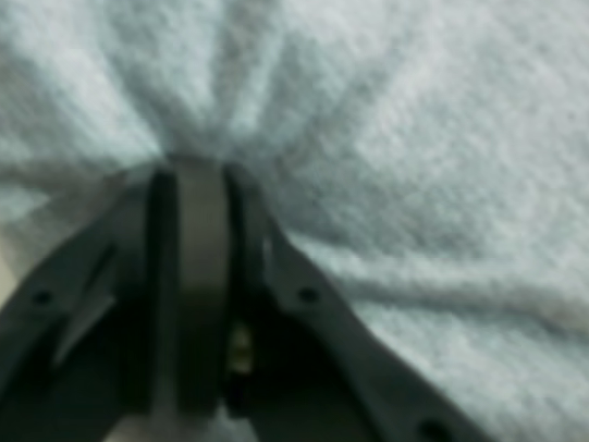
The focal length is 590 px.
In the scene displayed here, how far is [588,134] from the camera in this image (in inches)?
6.36

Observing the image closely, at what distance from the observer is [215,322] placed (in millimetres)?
94

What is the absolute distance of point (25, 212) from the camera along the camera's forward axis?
0.103m

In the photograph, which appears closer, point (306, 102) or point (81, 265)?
point (81, 265)

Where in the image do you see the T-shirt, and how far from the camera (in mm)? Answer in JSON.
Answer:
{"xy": [456, 58], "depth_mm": 147}

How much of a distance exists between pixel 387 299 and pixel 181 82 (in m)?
0.062

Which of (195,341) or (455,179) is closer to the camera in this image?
(195,341)

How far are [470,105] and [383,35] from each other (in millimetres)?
27

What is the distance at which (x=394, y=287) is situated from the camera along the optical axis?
0.129 meters

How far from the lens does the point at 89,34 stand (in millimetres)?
104

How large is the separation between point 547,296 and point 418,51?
0.199 feet

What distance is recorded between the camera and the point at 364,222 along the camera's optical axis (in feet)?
0.415

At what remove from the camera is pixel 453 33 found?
14.7cm

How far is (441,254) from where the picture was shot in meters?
0.133

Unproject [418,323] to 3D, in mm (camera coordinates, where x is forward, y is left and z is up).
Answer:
(132, -25, -22)

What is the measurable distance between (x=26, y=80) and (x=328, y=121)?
61 mm

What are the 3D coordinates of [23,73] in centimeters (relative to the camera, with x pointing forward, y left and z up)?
(9.7, 4.7, 2.6)
